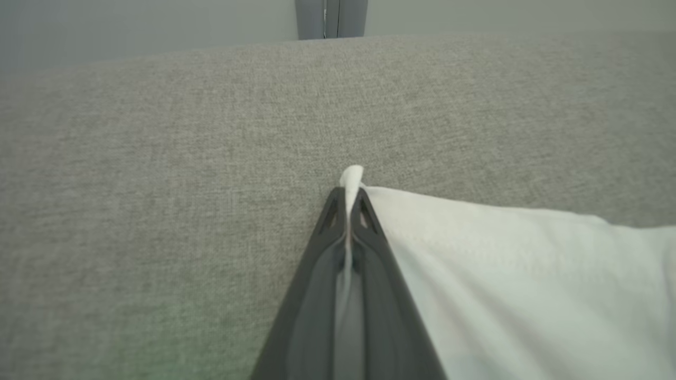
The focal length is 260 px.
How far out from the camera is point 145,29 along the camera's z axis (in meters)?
0.36

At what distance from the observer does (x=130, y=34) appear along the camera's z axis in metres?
0.36

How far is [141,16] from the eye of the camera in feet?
1.17

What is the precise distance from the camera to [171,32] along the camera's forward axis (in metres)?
0.37
